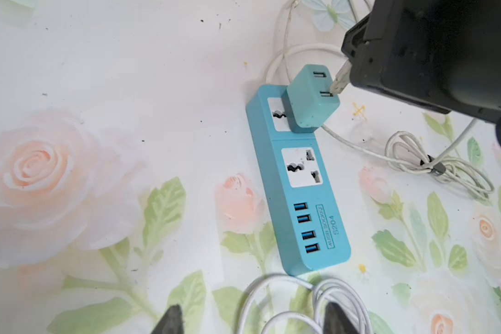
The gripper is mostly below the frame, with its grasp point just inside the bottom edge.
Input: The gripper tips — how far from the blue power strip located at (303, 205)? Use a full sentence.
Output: From the fingertips, the distance to the blue power strip located at (303, 205) comes to 16.9 centimeters.
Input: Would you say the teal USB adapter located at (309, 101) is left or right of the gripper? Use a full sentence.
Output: The lateral correction needed for the teal USB adapter located at (309, 101) is to the right.
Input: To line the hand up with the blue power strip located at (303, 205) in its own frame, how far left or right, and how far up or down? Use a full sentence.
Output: The alignment correction needed for the blue power strip located at (303, 205) in the gripper frame is 3.9 centimeters to the right and 6.9 centimeters down.
